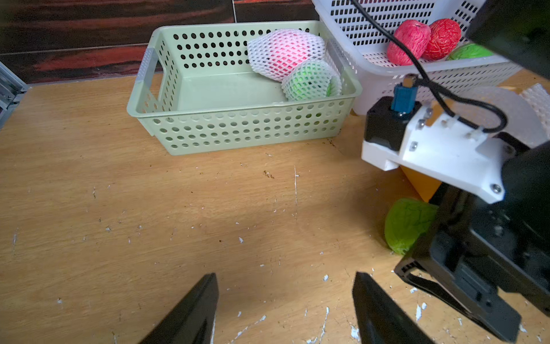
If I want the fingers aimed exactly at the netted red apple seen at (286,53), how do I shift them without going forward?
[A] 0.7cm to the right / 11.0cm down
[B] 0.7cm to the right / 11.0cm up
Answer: [B]
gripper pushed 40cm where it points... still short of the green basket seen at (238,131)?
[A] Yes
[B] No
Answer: [B]
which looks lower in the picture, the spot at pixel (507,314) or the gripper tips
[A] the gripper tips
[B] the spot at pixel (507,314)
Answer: [B]
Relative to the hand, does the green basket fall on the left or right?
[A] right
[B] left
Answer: [B]
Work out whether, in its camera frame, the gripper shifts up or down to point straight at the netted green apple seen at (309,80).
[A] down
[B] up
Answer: [B]
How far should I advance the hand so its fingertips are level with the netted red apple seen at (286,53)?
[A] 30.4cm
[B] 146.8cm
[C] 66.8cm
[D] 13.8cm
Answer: [A]
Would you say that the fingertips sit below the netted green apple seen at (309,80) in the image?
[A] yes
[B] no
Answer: [A]
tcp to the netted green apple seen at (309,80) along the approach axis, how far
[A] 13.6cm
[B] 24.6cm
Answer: [B]
